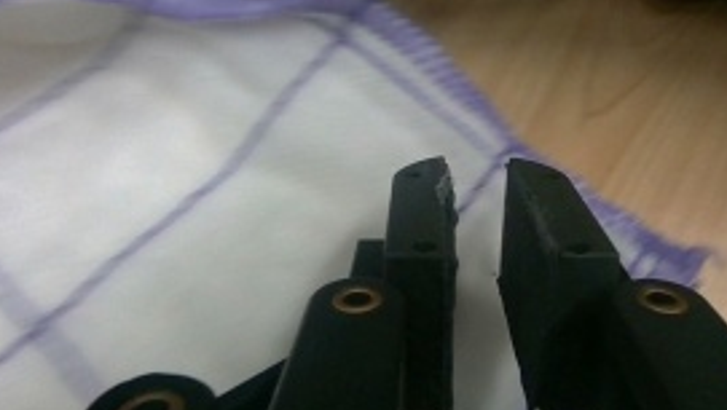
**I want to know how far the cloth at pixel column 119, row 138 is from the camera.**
Depth: 14.4cm.

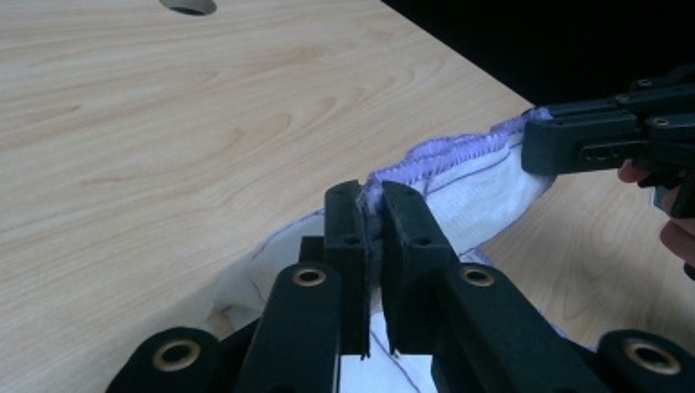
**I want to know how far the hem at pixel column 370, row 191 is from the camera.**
Depth: 10.0cm.

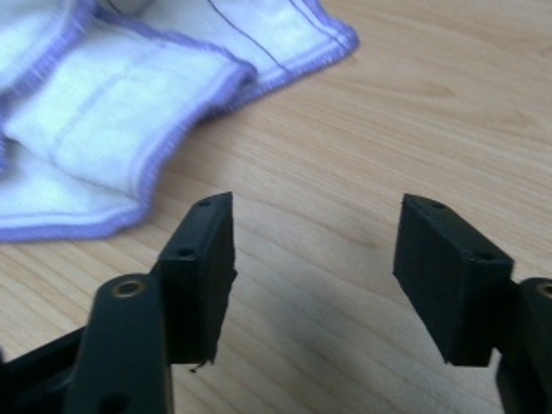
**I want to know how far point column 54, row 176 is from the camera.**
Depth: 15.3cm.

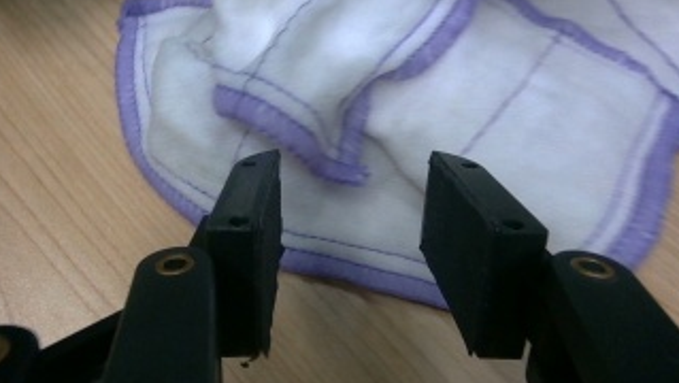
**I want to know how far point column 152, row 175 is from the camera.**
Depth: 13.4cm.

